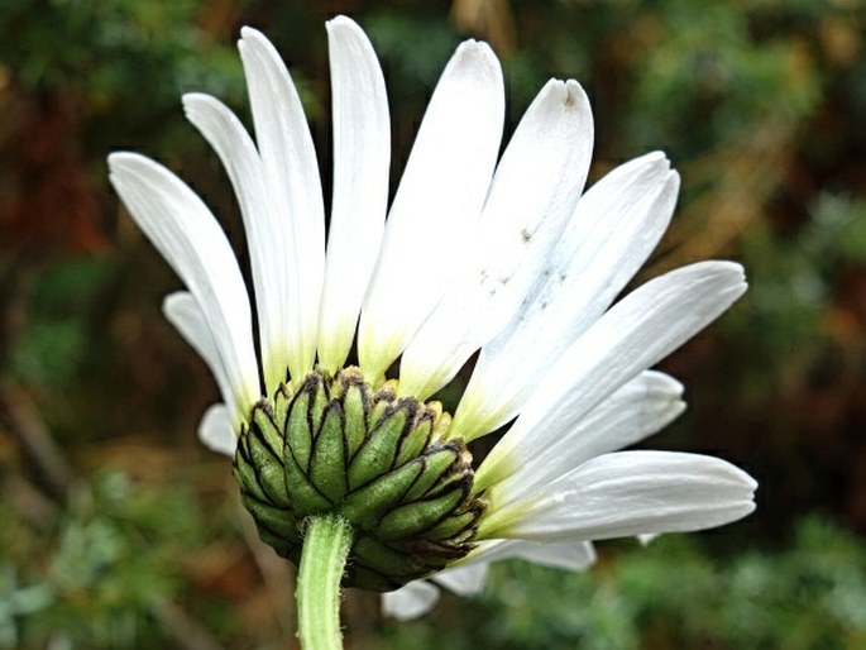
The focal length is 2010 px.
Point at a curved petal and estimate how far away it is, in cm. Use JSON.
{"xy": [288, 189], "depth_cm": 12.1}
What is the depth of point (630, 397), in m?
0.125
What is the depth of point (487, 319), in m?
0.118
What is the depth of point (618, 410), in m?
0.123
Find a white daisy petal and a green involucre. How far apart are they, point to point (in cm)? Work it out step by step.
White daisy petal: at (354, 186), depth ~ 12.1 cm
Green involucre: at (360, 477), depth ~ 11.5 cm
Offset across the image ~ 1.7 cm
Depth offset = 12.1 - 11.5 = 0.6 cm
Straight-line distance = sqrt(offset across the image**2 + depth offset**2) = sqrt(1.7**2 + 0.6**2) = 1.8 cm
